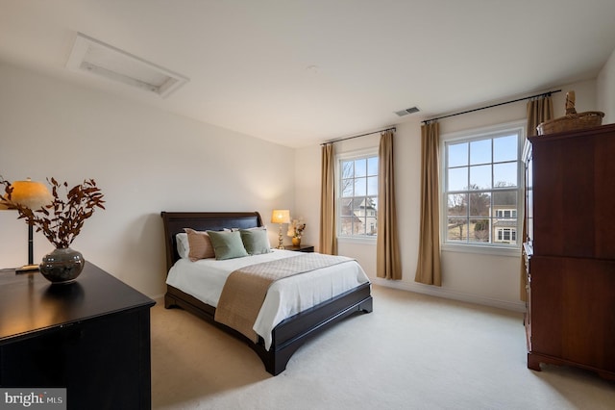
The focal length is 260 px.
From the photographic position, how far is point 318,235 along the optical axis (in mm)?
5312

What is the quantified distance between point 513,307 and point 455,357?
168 cm

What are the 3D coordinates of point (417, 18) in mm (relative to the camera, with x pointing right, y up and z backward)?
(831, 1405, -1973)

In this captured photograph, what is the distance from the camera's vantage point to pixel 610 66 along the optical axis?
7.98 ft

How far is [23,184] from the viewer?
1888mm

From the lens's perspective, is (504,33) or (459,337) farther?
(459,337)

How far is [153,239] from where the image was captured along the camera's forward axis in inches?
141

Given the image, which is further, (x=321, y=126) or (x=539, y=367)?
(x=321, y=126)

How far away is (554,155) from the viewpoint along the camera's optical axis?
200 cm

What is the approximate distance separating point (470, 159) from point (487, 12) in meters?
2.23

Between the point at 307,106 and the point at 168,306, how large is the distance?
3.20m

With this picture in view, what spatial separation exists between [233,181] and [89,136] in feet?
6.57

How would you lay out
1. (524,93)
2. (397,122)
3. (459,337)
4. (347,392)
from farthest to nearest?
(397,122) → (524,93) → (459,337) → (347,392)

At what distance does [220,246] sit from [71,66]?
237cm

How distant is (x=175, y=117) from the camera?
3830 millimetres

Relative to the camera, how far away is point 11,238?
8.50 ft

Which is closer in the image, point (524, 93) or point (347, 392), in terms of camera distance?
point (347, 392)

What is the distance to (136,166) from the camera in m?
3.44

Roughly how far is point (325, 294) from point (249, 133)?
3285 millimetres

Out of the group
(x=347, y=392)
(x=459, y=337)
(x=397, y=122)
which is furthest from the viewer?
(x=397, y=122)

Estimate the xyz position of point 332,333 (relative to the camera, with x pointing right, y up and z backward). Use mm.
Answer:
(264, -1330, -2707)

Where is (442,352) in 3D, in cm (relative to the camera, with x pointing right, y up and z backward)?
(121, -132, -234)

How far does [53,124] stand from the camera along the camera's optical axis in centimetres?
284
